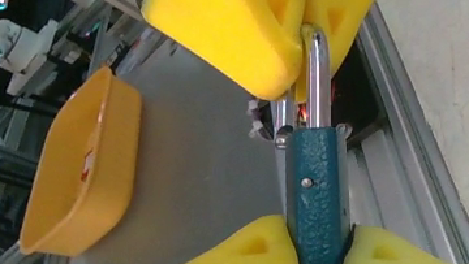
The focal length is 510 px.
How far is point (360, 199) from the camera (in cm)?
37.8
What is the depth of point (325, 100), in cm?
9.1
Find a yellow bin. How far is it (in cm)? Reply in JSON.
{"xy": [72, 223], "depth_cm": 57.3}
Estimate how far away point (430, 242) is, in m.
0.321
